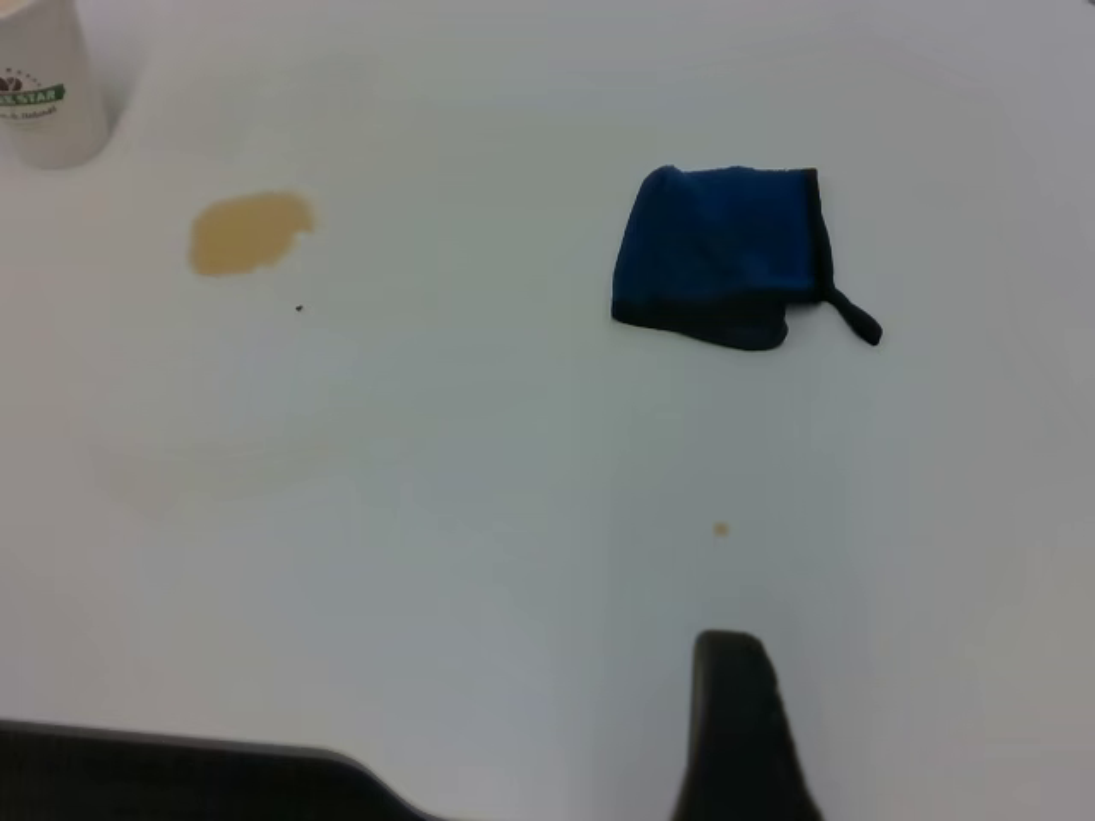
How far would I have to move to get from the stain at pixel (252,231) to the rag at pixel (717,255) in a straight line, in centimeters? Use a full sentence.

The 3D distance between the stain at pixel (252,231) and the rag at pixel (717,255) comes to 27.5 cm.

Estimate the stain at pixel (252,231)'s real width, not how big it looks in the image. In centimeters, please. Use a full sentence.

The width of the stain at pixel (252,231) is 7.3 cm.

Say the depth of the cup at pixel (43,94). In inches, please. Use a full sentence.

In camera coordinates, the cup at pixel (43,94) has a depth of 23.7 in.

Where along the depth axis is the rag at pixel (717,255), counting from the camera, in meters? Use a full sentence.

The rag at pixel (717,255) sits 0.599 m from the camera.

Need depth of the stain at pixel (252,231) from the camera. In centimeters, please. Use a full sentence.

From the lens, the stain at pixel (252,231) is about 62.3 cm away.

